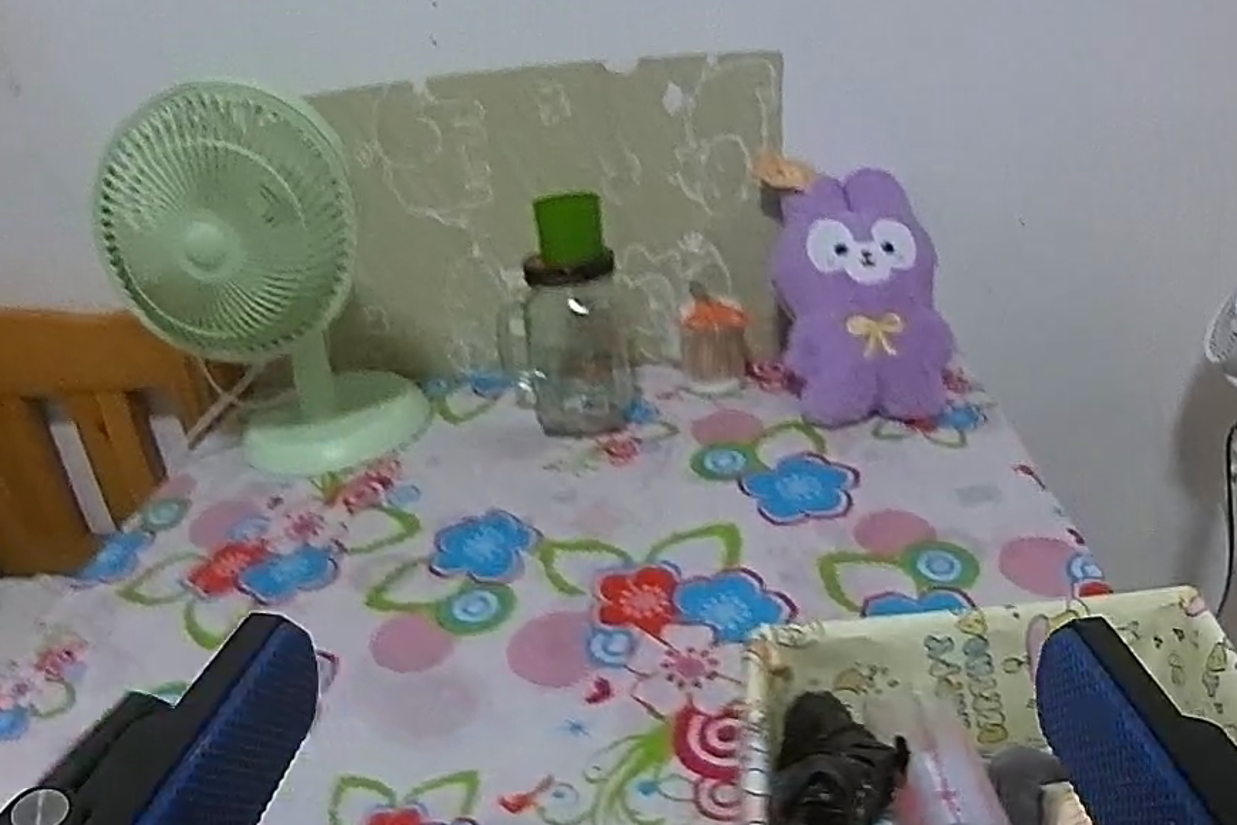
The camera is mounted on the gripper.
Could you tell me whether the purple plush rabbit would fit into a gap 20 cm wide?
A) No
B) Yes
B) Yes
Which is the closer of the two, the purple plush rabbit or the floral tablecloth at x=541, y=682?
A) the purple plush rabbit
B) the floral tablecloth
B) the floral tablecloth
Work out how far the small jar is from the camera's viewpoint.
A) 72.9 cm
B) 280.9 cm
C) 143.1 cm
A) 72.9 cm
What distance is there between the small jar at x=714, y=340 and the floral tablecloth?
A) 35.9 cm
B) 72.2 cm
A) 35.9 cm
